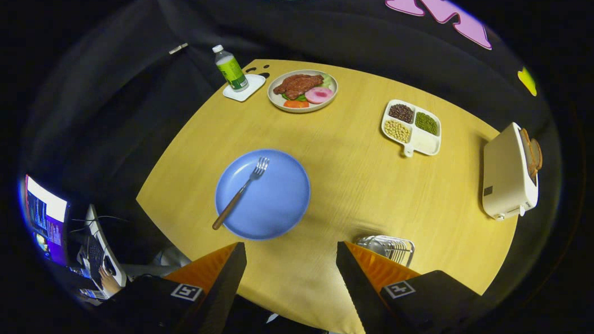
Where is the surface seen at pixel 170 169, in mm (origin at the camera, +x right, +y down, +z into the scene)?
(-366, 3, 449)

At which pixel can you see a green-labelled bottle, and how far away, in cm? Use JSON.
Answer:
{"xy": [230, 68], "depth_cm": 47.0}

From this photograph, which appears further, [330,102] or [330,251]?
[330,102]

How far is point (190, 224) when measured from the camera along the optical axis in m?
0.362

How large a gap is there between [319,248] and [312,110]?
1.199ft

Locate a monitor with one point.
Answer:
(44,219)

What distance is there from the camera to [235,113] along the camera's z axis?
515 millimetres

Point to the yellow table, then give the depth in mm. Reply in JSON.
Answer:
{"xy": [356, 191], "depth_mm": 346}

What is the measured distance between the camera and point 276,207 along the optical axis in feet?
1.132

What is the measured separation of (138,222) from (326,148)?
114.7cm

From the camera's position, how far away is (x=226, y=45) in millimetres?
658

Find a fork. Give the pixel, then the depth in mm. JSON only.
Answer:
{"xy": [240, 192], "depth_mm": 361}

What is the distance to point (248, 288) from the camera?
10.73 inches

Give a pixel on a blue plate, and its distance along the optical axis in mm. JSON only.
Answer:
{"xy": [271, 199], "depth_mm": 356}

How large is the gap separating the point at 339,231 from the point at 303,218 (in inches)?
2.88

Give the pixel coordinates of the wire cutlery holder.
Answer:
(387,246)

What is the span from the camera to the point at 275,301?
0.254 meters

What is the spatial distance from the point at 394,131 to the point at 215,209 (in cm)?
45.8

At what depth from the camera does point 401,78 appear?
0.516 meters

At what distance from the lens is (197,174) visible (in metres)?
0.424

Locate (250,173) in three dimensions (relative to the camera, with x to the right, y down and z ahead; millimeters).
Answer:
(-100, 15, 390)

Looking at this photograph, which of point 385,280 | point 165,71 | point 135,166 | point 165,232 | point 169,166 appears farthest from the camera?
point 135,166

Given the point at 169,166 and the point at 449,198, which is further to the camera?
the point at 169,166
